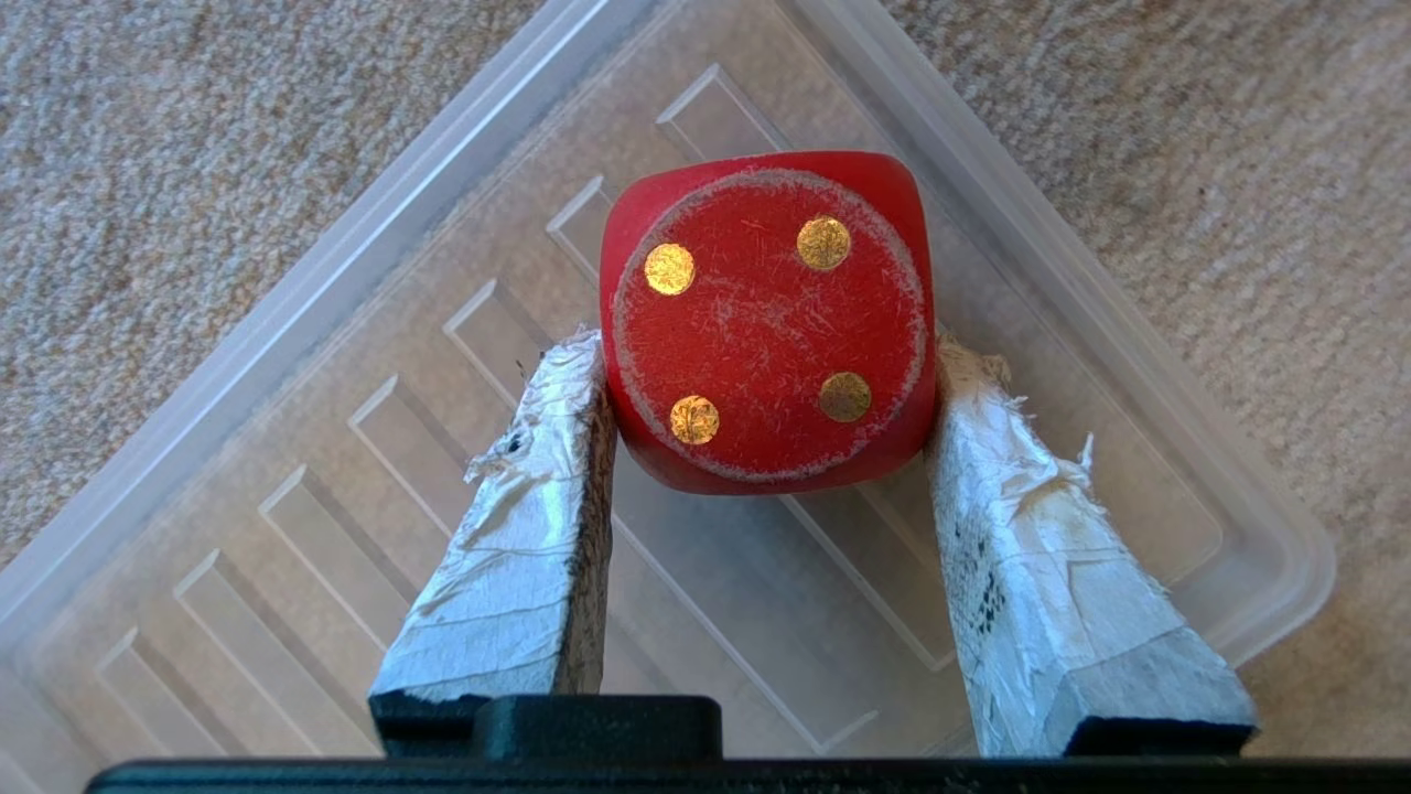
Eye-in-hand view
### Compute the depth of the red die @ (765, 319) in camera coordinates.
I'd say 11.1cm.

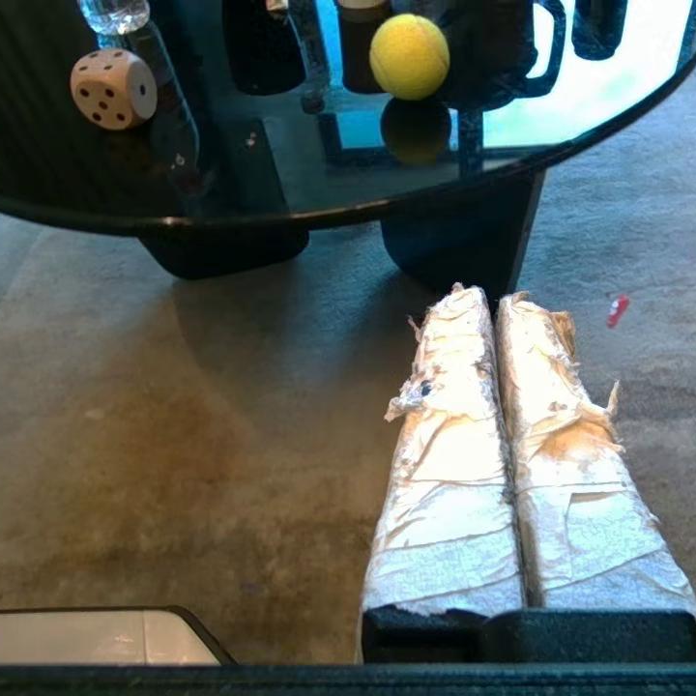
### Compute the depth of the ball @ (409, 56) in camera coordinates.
I'd say 50.0cm.

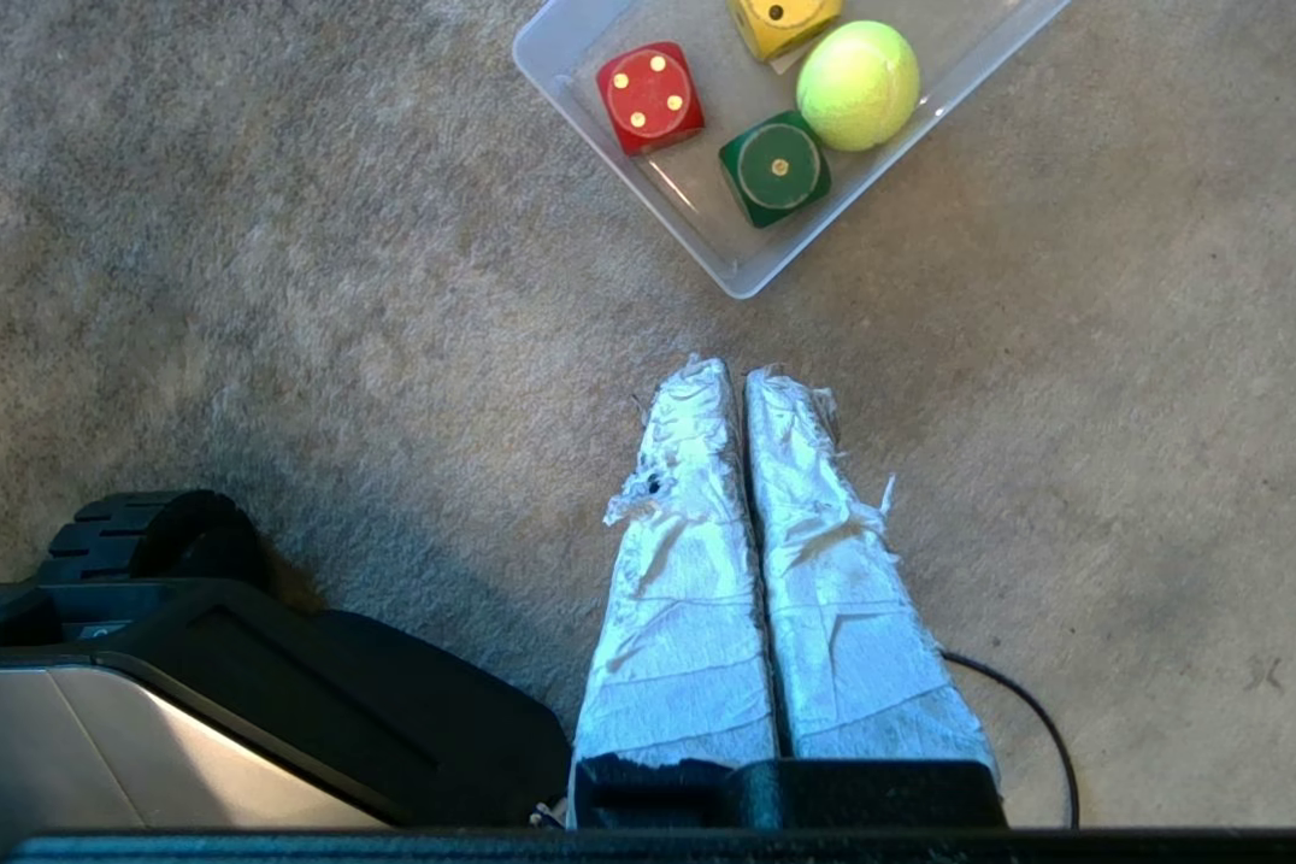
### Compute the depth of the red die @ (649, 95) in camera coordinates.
I'd say 41.5cm.

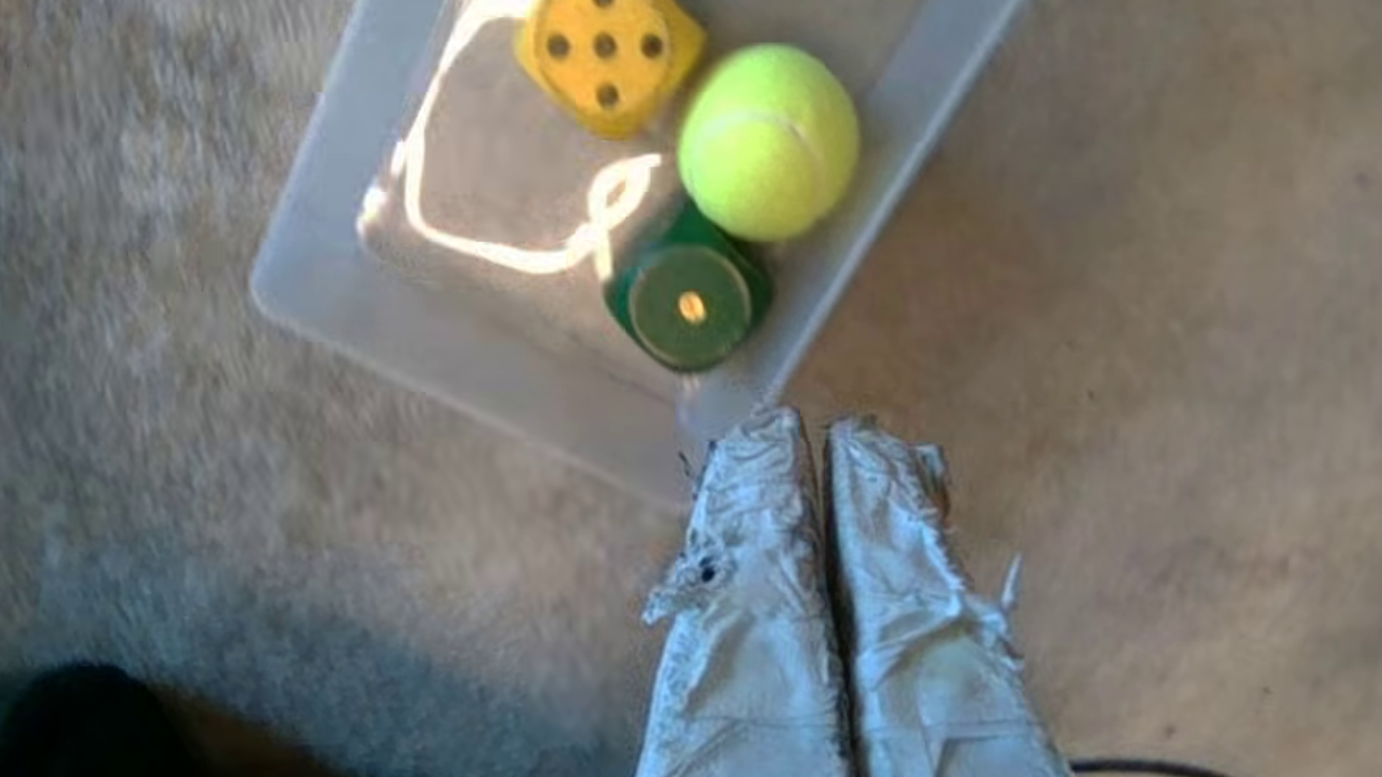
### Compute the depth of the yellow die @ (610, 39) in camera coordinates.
I'd say 33.0cm.

